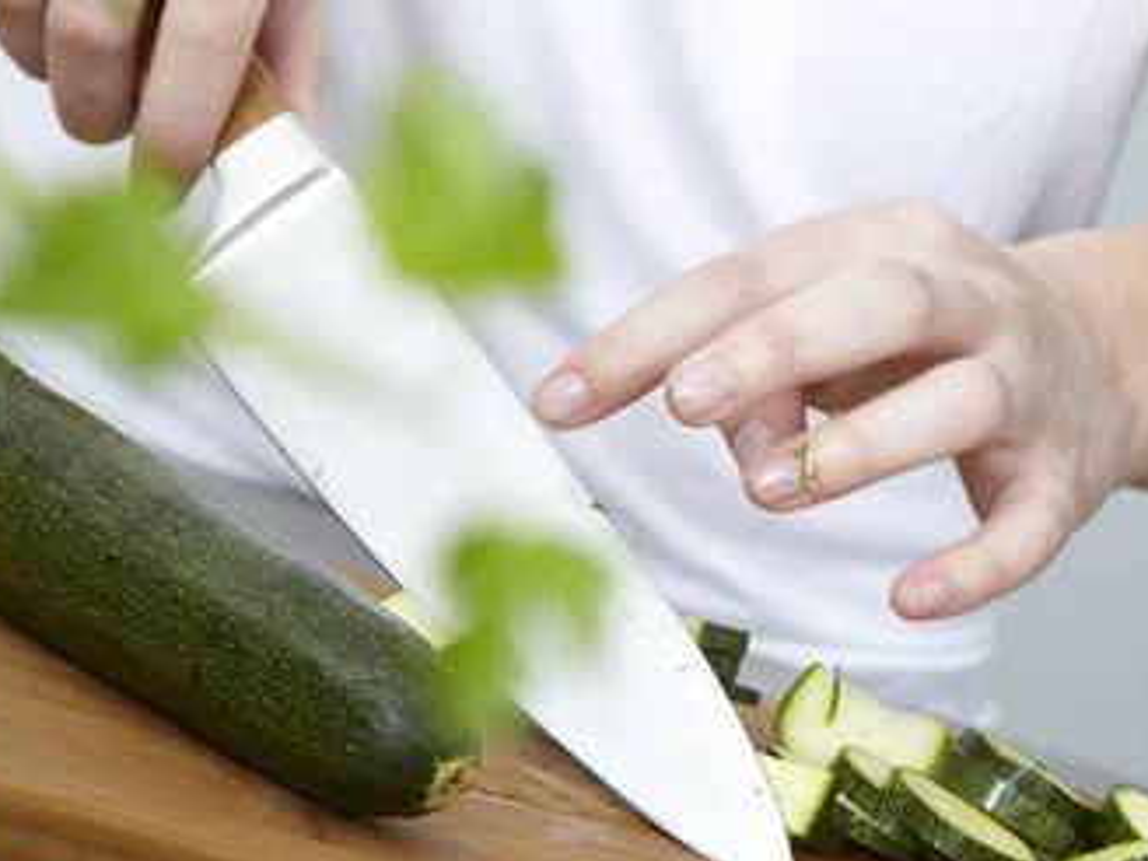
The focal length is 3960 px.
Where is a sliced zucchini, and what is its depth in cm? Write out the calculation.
Pixel: (852, 722)
Edges: (782, 708), (946, 747)
Size in the image = √((946 − 782)² + (747 − 708)²) = 169 px
Real size ≈ 4.1 cm
Distance from the camera = focal length × real size ÷ size in the image = 3960 × 4.1 ÷ 169 = 96.1 cm
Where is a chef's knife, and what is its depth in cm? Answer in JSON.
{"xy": [456, 477], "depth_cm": 89.3}
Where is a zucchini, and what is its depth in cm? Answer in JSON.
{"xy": [173, 586], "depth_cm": 82.1}
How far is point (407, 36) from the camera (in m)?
1.138
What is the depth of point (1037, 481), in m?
0.924
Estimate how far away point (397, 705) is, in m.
0.798
